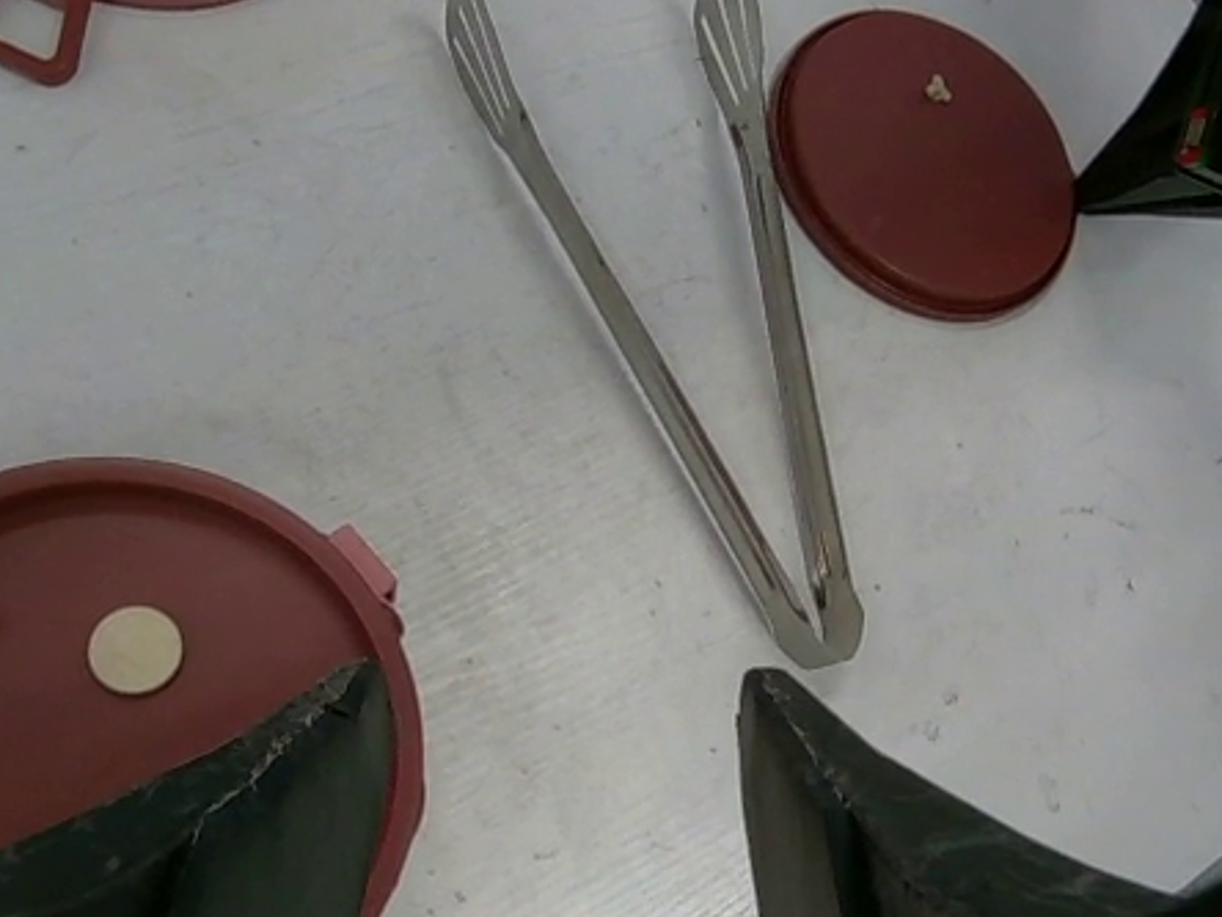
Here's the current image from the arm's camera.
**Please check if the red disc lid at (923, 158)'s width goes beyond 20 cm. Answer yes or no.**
no

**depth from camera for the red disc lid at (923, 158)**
approx. 43.8 cm

